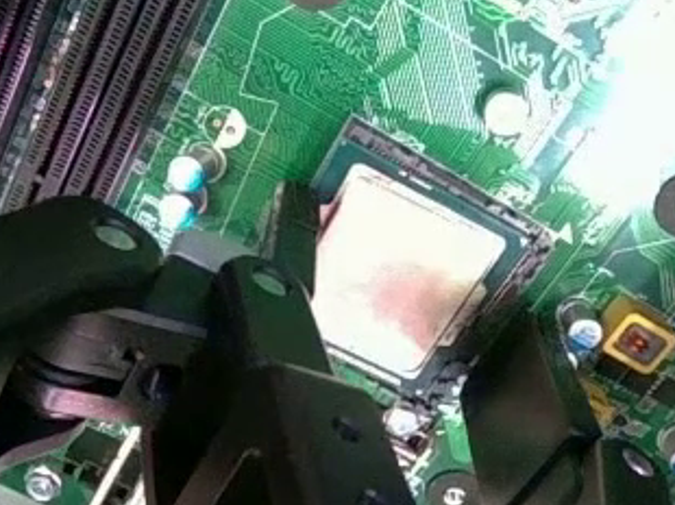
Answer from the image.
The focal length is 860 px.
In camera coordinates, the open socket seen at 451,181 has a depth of 15.2 cm.
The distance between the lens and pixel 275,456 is 8.1 cm.
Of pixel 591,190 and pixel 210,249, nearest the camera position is pixel 210,249.
